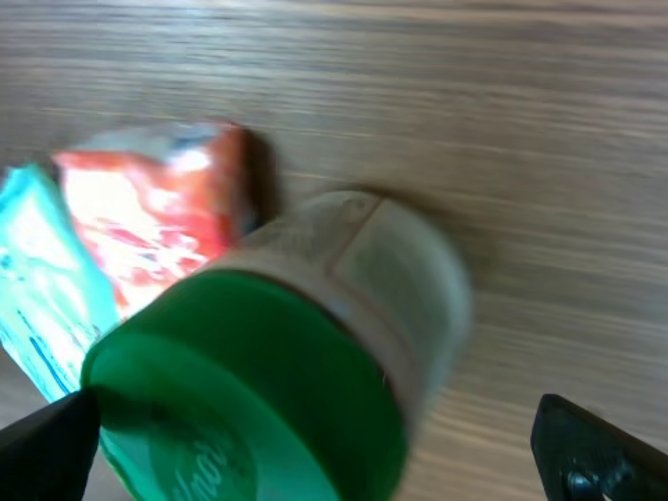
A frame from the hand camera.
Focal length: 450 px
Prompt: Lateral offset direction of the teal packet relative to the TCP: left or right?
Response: The answer is left.

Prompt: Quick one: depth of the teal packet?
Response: The camera is 16.3 cm from the teal packet.

